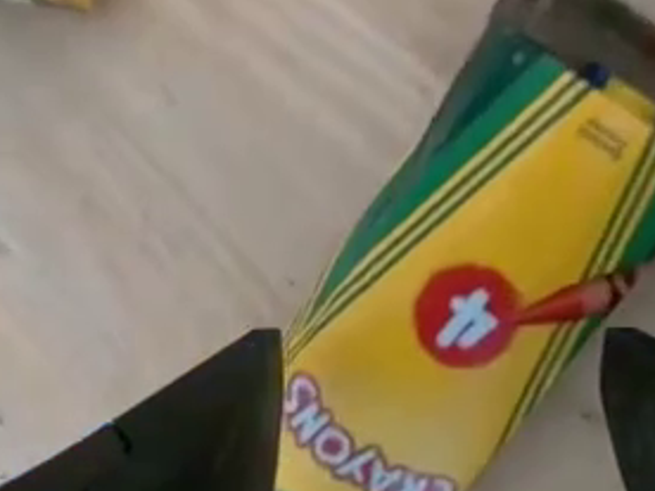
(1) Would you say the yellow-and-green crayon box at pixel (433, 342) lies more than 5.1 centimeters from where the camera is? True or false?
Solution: true
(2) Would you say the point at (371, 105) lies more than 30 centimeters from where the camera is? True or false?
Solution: false
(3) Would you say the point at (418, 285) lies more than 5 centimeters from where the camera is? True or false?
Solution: true
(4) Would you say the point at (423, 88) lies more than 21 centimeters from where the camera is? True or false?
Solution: false
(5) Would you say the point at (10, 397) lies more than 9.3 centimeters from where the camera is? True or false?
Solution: true
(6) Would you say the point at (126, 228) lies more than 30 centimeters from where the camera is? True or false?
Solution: false
